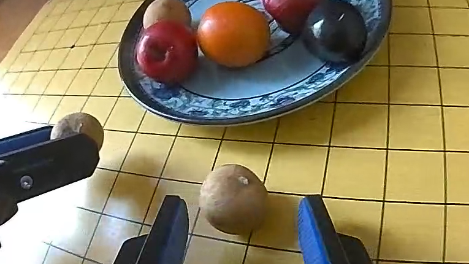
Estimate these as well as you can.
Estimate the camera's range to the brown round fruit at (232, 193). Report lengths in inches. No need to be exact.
5 in
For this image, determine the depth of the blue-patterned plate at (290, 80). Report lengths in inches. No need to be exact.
7 in
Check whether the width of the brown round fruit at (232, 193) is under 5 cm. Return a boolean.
true
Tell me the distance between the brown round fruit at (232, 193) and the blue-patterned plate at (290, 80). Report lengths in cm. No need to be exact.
7 cm
